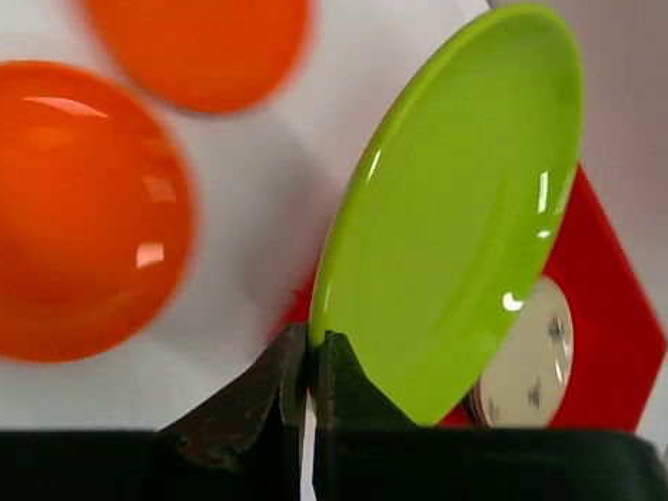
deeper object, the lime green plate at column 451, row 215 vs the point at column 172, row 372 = The point at column 172, row 372.
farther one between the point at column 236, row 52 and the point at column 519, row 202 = The point at column 236, row 52.
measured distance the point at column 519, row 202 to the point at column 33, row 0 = 10in.
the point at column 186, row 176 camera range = 13in.
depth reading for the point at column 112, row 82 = 12in.
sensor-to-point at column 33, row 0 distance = 11in.
